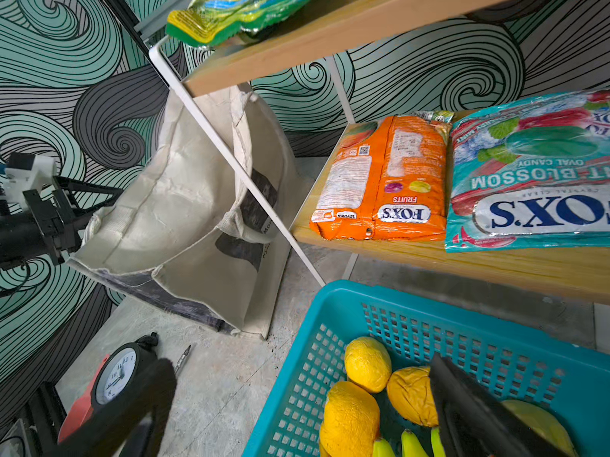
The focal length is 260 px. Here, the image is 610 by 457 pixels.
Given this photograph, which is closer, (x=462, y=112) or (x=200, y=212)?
(x=462, y=112)

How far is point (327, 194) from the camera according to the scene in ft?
0.932

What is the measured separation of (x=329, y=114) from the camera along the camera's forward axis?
602 mm

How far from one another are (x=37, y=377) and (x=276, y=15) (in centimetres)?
87.2

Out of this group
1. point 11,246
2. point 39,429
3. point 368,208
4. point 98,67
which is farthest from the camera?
point 98,67

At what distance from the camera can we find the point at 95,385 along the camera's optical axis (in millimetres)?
460

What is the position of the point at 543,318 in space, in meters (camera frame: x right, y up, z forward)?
(0.265, -0.094, 0.292)

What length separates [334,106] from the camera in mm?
581

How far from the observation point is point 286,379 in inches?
10.44

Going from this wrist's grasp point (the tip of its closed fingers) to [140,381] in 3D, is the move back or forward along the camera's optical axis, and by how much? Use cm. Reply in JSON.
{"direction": "back", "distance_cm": 1.9}

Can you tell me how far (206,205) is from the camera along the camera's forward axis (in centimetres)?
36.2

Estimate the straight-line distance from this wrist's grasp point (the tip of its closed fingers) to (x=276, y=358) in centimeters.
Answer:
34.1

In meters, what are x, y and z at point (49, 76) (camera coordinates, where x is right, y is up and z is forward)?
(-0.557, 0.310, 0.542)

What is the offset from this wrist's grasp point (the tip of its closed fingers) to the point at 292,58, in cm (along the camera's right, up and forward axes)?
(-0.3, 13.2, 3.8)

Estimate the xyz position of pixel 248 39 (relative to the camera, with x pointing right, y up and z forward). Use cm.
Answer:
(-3.3, 10.4, 14.8)

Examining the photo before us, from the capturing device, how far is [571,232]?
6.54 inches

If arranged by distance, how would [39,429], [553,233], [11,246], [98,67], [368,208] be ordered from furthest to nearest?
[98,67] → [39,429] → [11,246] → [368,208] → [553,233]

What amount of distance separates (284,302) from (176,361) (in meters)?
0.226

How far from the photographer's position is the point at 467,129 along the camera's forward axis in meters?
0.242

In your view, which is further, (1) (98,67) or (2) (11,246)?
(1) (98,67)

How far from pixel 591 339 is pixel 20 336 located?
0.967 metres

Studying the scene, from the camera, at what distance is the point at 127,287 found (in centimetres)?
30.5

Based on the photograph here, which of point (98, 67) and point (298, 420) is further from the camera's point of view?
point (98, 67)

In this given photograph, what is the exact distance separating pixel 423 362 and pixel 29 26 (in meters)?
0.904

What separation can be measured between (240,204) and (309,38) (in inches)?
7.63

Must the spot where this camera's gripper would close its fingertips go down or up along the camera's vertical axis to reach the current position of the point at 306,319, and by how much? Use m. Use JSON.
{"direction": "down", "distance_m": 0.048}

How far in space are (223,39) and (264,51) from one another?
32 millimetres
